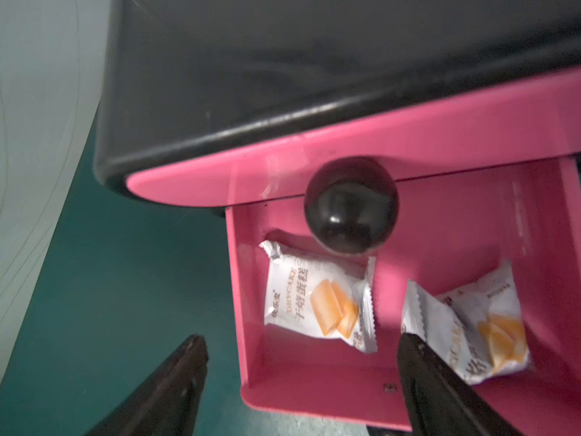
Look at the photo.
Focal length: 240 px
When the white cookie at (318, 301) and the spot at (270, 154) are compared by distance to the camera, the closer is the spot at (270, 154).
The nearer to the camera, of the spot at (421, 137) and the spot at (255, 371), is the spot at (421, 137).
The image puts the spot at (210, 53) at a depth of seven centimetres.
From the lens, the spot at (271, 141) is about six centimetres away.
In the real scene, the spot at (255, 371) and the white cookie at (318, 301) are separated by six centimetres, point to point.
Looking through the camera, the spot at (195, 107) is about seven centimetres away.
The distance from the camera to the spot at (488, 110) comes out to five centimetres.
